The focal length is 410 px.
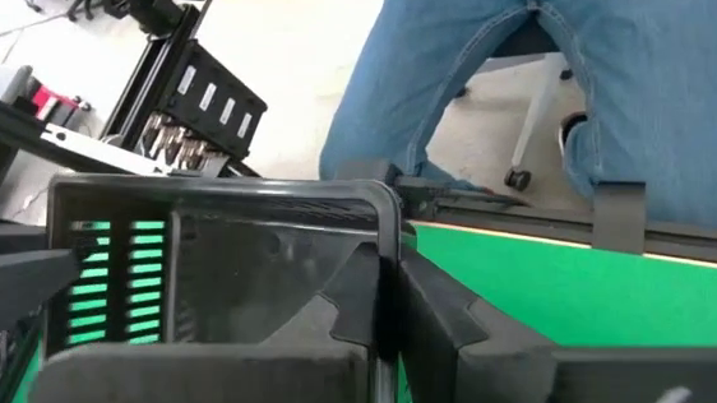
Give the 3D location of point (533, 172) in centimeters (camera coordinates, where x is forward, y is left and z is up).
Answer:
(115.4, -48.5, 8.0)

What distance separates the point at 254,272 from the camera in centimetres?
18.2

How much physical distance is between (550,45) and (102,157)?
2.318ft

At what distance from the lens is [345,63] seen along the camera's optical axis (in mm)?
1598

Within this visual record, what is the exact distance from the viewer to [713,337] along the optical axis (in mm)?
218

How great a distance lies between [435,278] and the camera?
0.084 metres

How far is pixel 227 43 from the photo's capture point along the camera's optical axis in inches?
81.79

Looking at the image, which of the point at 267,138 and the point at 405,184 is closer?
the point at 405,184

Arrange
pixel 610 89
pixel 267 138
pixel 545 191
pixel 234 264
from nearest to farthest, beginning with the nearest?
1. pixel 234 264
2. pixel 610 89
3. pixel 545 191
4. pixel 267 138

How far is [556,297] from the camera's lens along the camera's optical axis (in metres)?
0.258

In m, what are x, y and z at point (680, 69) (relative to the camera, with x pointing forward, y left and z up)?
(0.501, -0.388, 0.159)

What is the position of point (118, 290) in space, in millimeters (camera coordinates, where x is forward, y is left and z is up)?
(181, 108, -40)

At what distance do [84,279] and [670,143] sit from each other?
1.980 ft

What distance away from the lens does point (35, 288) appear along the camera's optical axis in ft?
0.538

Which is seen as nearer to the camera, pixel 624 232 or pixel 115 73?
pixel 624 232

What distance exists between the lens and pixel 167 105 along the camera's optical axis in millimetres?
609

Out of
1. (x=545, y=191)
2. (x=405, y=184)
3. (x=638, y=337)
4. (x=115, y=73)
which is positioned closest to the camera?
(x=638, y=337)

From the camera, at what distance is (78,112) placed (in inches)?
101.52

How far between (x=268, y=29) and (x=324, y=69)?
20.16 inches

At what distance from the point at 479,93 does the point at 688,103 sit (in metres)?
0.860

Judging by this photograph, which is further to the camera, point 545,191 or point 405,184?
point 545,191

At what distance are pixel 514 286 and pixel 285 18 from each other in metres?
1.935

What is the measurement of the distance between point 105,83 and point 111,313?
113.70 inches
